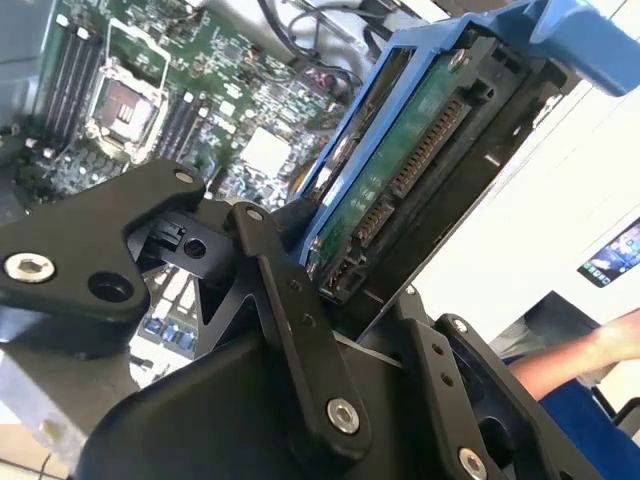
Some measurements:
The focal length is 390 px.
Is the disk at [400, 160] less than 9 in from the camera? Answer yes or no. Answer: Yes.
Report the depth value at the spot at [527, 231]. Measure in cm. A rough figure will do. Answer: 53 cm.
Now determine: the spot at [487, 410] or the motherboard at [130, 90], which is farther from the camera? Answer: The motherboard at [130, 90].
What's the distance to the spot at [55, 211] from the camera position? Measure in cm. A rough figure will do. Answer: 7 cm.
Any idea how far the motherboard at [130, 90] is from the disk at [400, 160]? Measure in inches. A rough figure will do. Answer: 17 in.
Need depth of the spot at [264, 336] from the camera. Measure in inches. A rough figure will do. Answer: 3 in.
